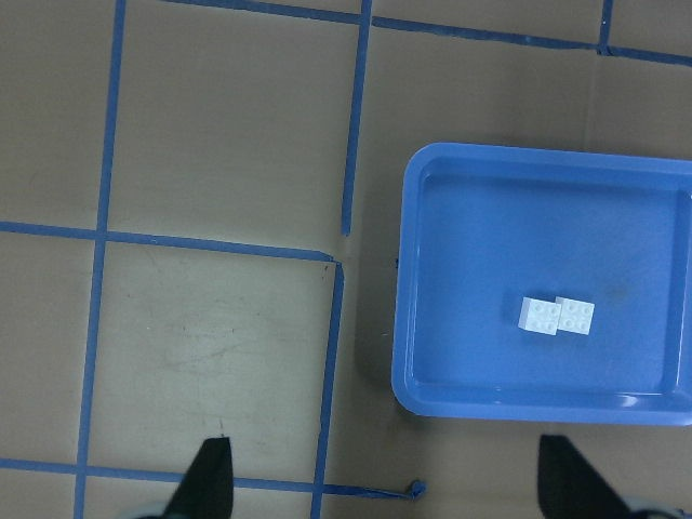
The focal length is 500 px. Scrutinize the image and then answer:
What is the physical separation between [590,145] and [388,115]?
21.2cm

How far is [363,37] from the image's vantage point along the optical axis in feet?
1.65

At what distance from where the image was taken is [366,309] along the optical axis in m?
0.51

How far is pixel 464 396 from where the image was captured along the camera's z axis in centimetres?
50.7

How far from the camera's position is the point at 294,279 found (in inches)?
20.06

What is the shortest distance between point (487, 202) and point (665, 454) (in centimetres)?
33.3

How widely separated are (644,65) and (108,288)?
0.59 metres

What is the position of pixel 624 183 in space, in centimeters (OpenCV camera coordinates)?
(28.3, -7.8, 51.6)

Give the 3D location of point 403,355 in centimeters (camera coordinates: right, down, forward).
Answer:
(5.2, 9.4, 48.8)

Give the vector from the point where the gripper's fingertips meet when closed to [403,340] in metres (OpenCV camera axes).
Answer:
(0.040, 0.021, 0.326)

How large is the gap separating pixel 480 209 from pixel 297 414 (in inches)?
11.13

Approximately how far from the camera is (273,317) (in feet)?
1.67

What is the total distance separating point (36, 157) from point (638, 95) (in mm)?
615

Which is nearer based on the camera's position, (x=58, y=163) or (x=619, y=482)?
(x=58, y=163)

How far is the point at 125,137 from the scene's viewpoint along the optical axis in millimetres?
497

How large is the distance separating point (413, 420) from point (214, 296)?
0.791 ft

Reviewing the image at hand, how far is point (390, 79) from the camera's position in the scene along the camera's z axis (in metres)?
0.51

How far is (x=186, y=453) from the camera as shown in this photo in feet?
1.68

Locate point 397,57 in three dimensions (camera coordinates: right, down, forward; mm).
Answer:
(47, -203, 506)

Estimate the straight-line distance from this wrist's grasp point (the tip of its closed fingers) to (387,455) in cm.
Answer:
38.9

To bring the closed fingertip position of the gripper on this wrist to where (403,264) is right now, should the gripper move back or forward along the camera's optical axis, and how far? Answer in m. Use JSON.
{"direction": "forward", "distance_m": 0.325}

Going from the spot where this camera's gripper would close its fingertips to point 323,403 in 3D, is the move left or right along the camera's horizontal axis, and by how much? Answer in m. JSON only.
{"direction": "left", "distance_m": 0.039}

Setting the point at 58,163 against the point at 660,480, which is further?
the point at 660,480

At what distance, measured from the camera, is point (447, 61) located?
50.8cm
